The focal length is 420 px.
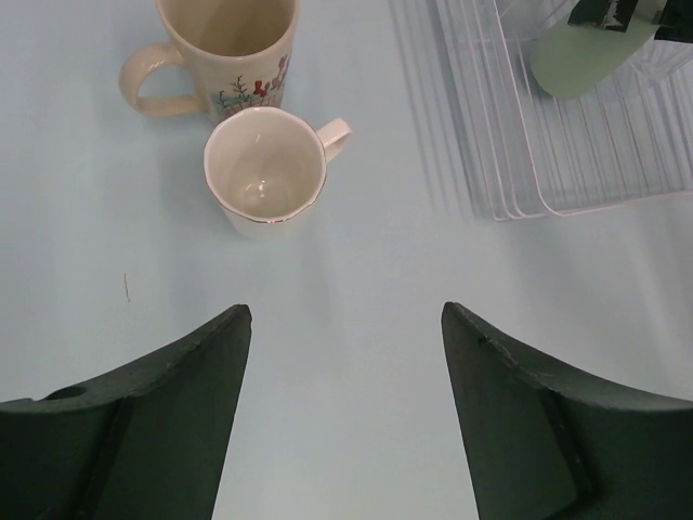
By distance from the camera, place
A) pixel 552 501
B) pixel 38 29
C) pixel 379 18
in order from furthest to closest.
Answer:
1. pixel 379 18
2. pixel 38 29
3. pixel 552 501

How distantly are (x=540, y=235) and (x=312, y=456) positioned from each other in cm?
31.9

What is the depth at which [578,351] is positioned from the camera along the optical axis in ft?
1.436

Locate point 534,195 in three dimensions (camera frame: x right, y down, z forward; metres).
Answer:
(0.198, -0.073, 0.454)

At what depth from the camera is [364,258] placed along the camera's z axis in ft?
1.343

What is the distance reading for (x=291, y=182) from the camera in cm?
38.1

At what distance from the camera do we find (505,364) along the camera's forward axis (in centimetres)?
9.0

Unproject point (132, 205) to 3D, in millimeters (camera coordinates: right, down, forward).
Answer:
(-194, -52, 375)

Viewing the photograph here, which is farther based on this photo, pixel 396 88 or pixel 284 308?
pixel 396 88

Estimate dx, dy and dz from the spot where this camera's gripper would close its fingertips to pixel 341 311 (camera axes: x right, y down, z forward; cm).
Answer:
(-0.6, 2.7, 24.9)

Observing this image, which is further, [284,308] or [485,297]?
[485,297]

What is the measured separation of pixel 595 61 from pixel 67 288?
52.1cm

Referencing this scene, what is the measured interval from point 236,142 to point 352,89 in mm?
177

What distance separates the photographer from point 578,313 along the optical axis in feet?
1.456

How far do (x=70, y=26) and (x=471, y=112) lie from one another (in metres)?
0.398

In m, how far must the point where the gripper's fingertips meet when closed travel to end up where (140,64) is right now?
0.234

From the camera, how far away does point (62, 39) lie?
38.3 cm

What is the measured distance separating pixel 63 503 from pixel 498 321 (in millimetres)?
414

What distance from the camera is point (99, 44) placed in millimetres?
389

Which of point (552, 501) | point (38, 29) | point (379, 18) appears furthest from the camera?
point (379, 18)

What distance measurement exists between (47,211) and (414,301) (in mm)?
338

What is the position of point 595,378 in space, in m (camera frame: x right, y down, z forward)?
(0.047, 0.022, 0.081)

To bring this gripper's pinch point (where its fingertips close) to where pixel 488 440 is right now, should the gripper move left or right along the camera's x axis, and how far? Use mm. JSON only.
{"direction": "right", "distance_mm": 35}

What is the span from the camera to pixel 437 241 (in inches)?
16.77

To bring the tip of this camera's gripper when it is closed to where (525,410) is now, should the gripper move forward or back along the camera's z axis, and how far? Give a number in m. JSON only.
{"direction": "back", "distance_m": 0.069}

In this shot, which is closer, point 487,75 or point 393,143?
point 393,143

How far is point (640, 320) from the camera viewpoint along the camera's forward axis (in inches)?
17.98
